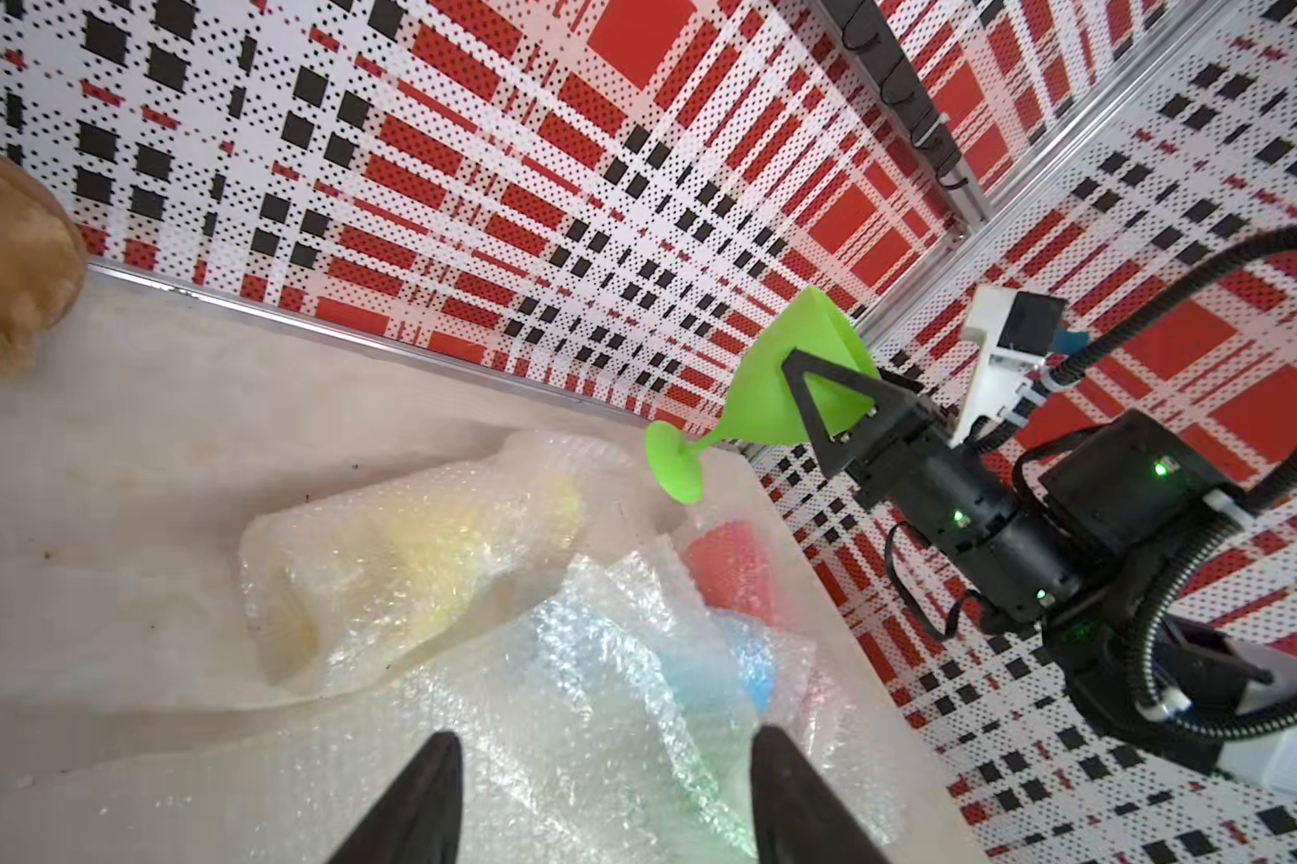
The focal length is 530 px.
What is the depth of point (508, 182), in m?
0.499
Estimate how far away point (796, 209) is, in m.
0.636
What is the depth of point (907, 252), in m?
0.751
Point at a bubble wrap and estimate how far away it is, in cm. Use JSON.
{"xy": [367, 567], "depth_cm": 27.2}
